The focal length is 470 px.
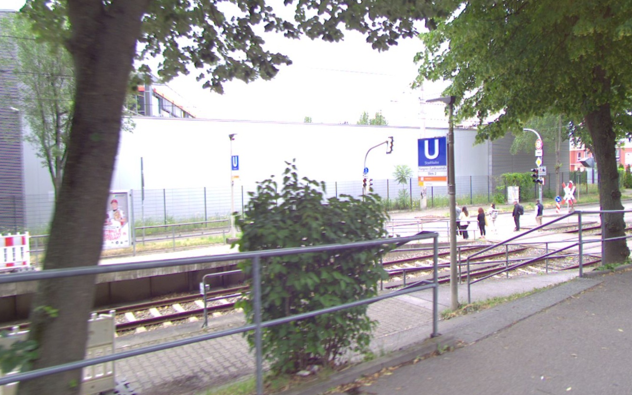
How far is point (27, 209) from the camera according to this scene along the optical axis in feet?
88.7

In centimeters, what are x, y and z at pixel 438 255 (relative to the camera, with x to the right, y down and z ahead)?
(507, 227, 1954)

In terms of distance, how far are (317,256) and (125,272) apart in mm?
6955

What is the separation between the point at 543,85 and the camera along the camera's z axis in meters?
7.88

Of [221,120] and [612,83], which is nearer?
[612,83]

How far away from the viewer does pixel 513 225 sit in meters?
25.3

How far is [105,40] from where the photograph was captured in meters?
3.11

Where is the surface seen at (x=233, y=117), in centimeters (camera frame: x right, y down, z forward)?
(-587, -554, 3343)

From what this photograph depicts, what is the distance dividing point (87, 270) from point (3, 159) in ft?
58.3

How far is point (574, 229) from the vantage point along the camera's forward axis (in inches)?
1001

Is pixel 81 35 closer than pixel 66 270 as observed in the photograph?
Yes

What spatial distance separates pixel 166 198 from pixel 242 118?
7673mm

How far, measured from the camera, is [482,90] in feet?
26.1

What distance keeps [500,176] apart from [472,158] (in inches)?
152

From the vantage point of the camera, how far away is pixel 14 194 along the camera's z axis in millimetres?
23773

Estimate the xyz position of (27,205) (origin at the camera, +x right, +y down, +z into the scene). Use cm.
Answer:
(-1654, 45, 2701)

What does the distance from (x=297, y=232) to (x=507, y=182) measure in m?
45.4

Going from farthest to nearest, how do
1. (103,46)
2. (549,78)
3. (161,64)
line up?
(549,78) → (161,64) → (103,46)

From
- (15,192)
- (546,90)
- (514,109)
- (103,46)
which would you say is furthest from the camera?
(15,192)

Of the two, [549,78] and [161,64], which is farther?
[549,78]

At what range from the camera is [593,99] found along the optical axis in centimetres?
834

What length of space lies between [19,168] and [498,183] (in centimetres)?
3828

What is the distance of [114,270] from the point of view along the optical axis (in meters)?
13.6
